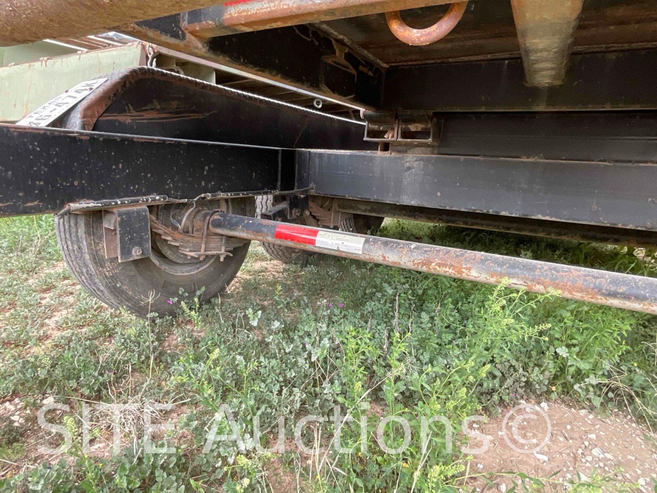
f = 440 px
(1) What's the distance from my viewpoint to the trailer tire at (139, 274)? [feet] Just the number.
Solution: 4.6
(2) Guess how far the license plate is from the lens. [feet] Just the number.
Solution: 4.0
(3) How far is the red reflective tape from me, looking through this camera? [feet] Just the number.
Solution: 4.5
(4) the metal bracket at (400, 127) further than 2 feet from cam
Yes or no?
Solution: Yes
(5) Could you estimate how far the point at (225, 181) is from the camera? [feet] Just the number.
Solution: 4.7
